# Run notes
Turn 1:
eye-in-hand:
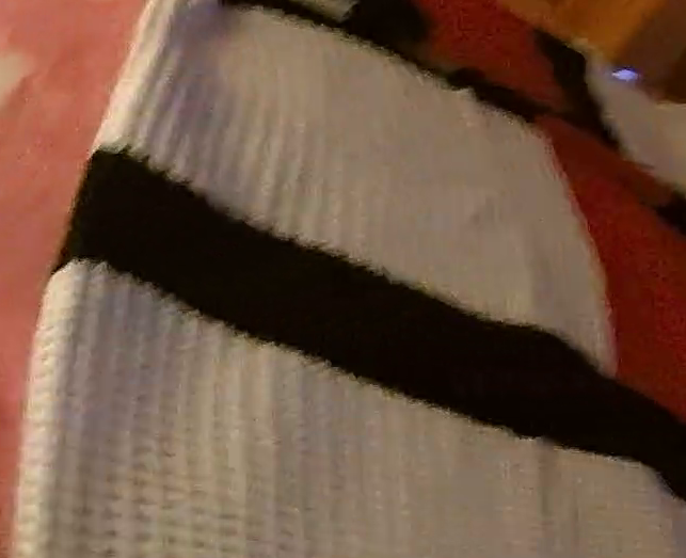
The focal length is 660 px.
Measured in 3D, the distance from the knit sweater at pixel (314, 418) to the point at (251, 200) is 70 mm.
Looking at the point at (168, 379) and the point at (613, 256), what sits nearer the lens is the point at (168, 379).
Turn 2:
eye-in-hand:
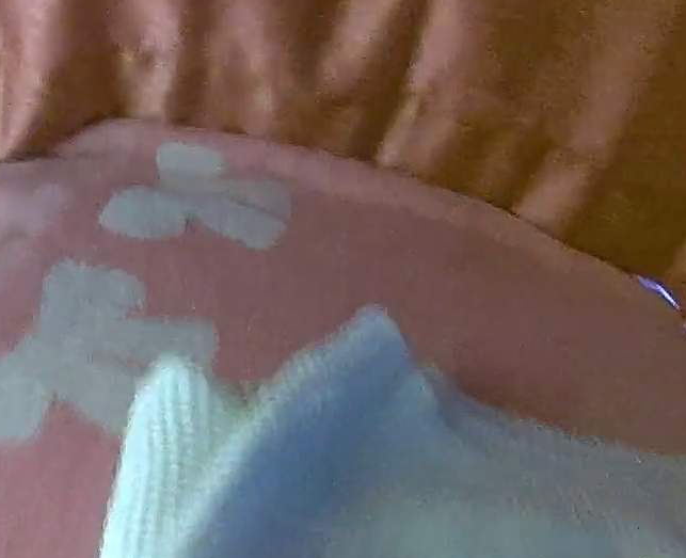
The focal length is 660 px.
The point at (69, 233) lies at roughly 318 mm from the camera.
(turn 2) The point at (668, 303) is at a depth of 463 mm.
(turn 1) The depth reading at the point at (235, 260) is 170 mm.
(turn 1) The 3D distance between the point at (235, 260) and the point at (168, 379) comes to 44 mm.
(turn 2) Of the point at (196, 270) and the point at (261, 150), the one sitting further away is the point at (261, 150).
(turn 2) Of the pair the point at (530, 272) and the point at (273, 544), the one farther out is the point at (530, 272).
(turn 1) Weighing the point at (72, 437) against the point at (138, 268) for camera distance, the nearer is the point at (72, 437).
